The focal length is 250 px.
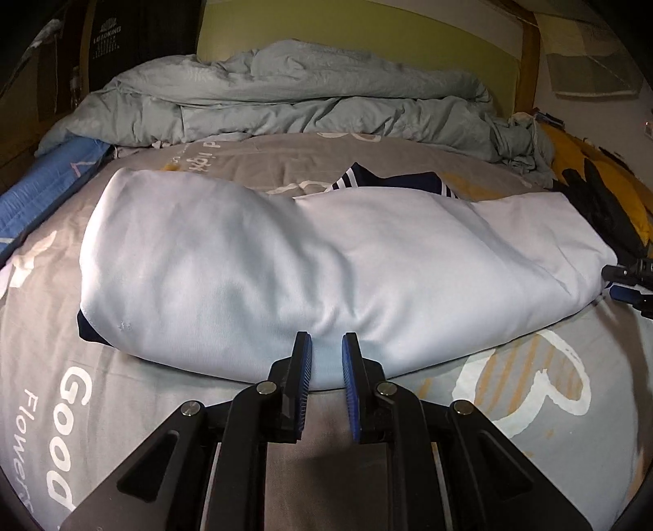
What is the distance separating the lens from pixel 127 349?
3.84 inches

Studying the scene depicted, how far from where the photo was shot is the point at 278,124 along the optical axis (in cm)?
48.6

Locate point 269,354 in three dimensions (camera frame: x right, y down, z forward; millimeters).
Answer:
(-27, 38, 115)

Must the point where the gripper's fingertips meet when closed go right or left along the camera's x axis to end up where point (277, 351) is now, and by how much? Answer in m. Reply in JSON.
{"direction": "left", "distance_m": 0.023}

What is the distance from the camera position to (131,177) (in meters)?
0.148

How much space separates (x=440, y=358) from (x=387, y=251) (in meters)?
0.077

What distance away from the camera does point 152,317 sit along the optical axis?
9.9cm

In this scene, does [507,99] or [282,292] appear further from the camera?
[507,99]

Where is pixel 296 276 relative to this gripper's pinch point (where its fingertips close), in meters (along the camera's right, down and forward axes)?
(-0.016, -0.034, 0.009)

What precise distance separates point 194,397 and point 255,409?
0.065 meters

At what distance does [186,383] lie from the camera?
11.1cm

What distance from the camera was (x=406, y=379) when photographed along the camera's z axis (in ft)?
0.412

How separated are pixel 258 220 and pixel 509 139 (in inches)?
35.76

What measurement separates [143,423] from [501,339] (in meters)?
0.221

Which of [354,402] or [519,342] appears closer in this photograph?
[354,402]

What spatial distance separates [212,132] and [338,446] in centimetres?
61.5

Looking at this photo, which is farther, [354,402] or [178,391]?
[178,391]

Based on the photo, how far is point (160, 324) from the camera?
0.099 m

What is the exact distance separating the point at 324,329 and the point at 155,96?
719 mm

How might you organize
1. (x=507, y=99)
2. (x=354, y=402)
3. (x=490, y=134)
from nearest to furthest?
(x=354, y=402), (x=490, y=134), (x=507, y=99)

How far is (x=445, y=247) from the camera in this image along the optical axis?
165mm

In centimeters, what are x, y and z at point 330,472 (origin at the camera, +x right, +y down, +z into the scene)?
(0.2, 8.9, 8.8)

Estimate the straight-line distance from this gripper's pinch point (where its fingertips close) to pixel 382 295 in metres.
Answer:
0.040

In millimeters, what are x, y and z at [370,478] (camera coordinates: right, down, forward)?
(21, 93, 85)

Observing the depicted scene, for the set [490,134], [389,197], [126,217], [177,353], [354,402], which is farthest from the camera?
[490,134]

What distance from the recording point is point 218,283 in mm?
118

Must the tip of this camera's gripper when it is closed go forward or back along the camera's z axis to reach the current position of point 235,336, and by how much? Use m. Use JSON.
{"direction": "back", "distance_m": 0.021}
